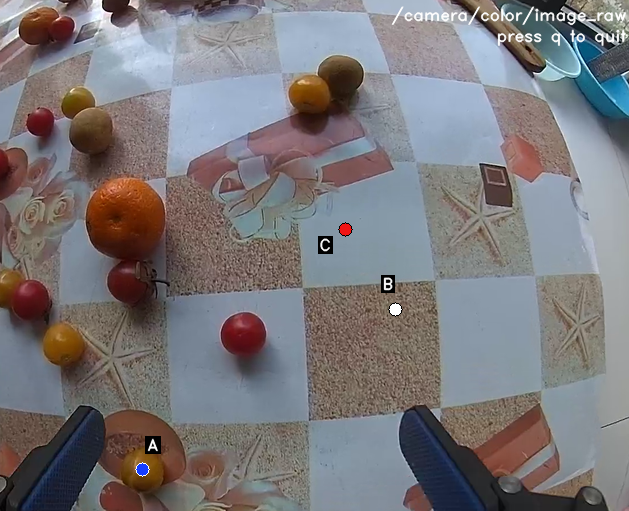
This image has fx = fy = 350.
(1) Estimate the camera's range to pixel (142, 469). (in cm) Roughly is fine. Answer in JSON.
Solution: {"estimate_cm": 12}
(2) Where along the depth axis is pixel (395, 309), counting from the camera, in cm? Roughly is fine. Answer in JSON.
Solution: {"estimate_cm": 16}
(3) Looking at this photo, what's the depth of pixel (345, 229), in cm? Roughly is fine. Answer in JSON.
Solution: {"estimate_cm": 17}
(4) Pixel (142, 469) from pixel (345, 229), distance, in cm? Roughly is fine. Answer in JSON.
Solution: {"estimate_cm": 15}
